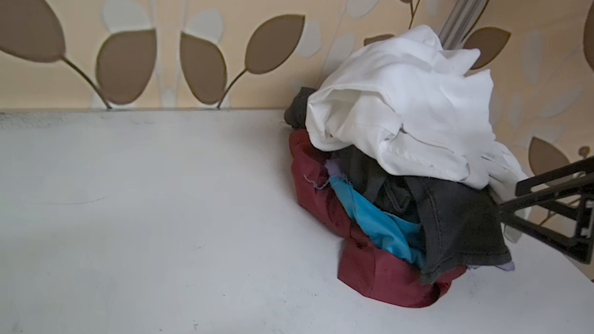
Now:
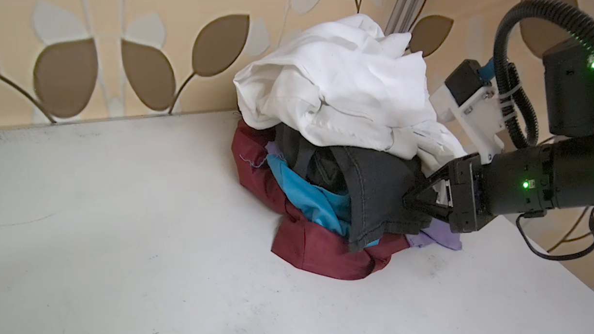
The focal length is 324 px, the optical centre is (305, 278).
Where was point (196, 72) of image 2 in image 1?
[248, 69]
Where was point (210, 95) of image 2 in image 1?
[258, 93]
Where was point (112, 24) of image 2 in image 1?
[174, 17]
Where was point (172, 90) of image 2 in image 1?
[223, 85]
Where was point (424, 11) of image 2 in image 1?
[480, 22]
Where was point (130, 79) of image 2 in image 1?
[184, 71]
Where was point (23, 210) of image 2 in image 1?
[78, 190]
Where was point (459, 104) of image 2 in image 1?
moved
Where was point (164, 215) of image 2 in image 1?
[209, 208]
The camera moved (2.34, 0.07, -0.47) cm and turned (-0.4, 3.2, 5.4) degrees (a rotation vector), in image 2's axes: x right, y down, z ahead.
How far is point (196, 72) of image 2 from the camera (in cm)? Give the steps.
Same point in image 1: (248, 69)
Lens distortion: small, but non-square pixels can throw off triangulation
Estimated depth ≈ 50.5 cm
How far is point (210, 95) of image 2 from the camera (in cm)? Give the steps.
Same point in image 1: (258, 93)
Lens distortion: small, but non-square pixels can throw off triangulation
Estimated depth ≈ 54.4 cm
